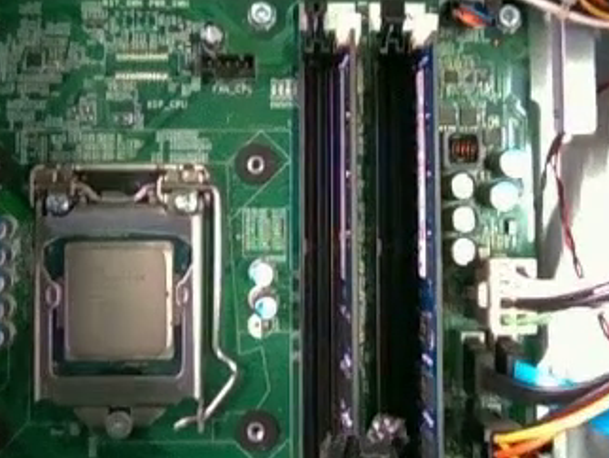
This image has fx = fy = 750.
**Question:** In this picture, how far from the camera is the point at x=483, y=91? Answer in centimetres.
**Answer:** 21.6 cm

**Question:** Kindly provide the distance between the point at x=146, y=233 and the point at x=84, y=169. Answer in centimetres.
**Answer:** 2.6 cm

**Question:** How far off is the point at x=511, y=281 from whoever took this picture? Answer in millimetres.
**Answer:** 191 mm

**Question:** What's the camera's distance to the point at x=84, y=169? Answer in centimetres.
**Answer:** 21.1 cm

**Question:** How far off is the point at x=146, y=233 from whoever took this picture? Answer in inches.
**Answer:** 8.2 in

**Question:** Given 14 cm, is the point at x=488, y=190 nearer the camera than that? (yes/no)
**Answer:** No

